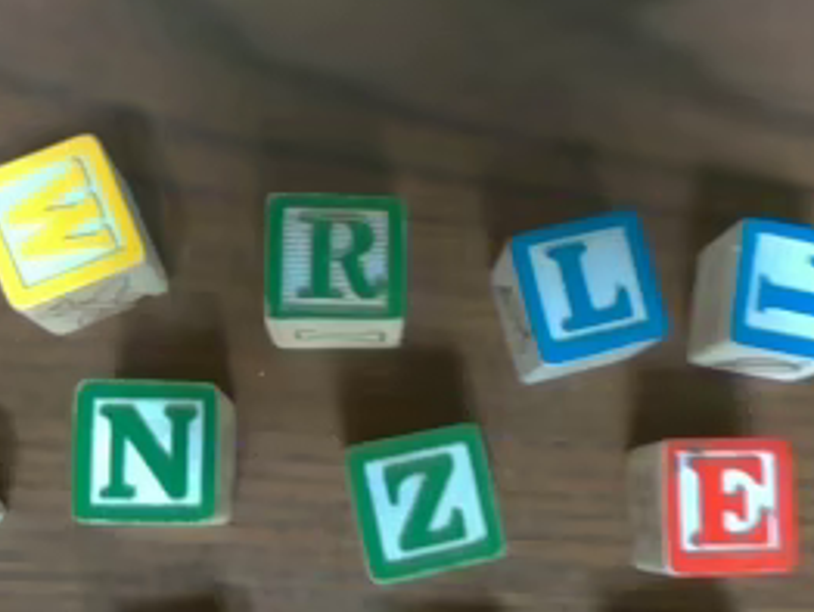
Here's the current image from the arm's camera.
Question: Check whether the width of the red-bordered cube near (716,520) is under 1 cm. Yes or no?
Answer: No.

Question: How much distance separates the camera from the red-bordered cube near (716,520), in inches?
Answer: Around 8.9 in.

